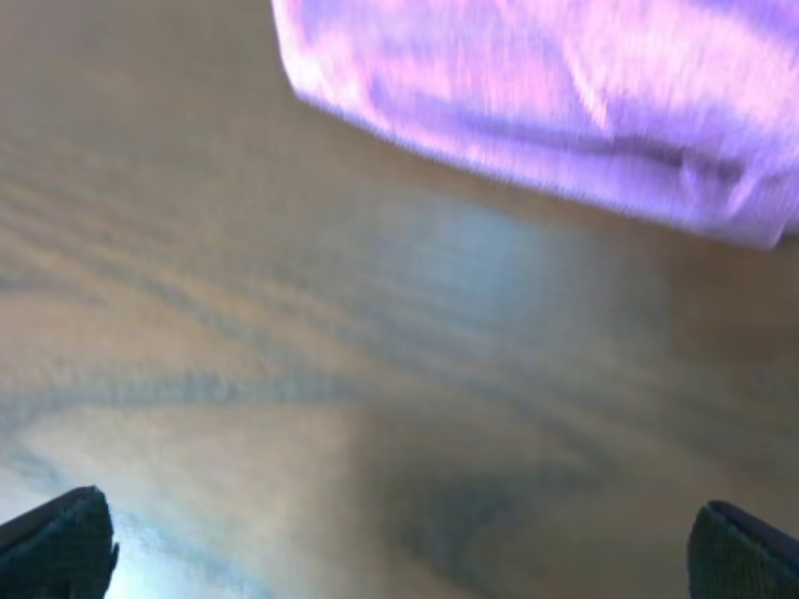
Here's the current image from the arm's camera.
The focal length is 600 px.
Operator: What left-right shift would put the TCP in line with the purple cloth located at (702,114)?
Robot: right: 3.6 in
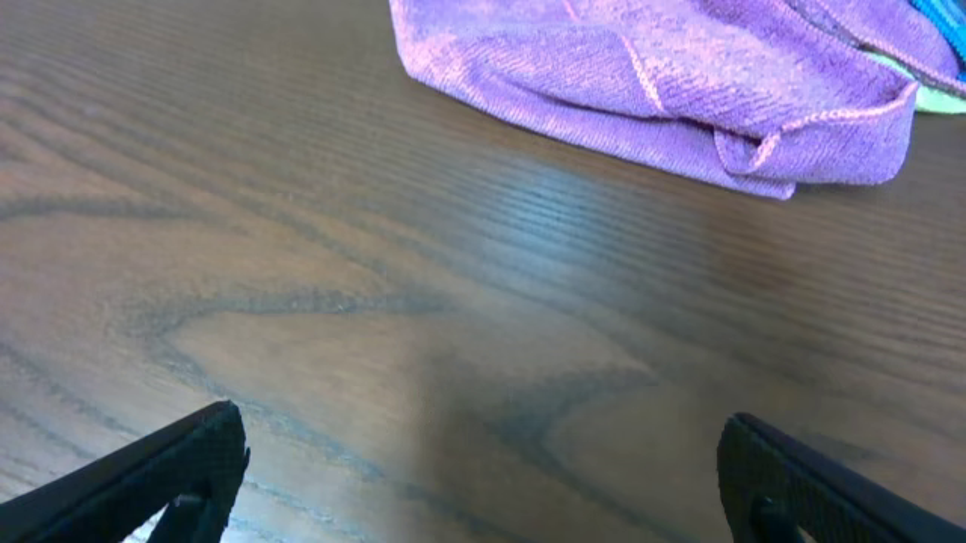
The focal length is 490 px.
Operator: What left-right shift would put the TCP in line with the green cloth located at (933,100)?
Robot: right: 8.7 in
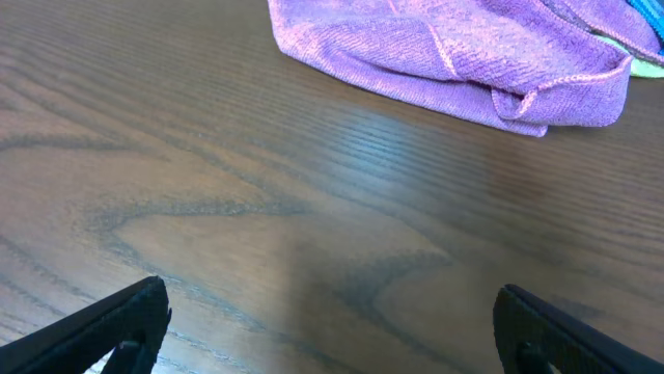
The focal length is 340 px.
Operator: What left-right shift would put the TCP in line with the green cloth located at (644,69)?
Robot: right: 8.8 in
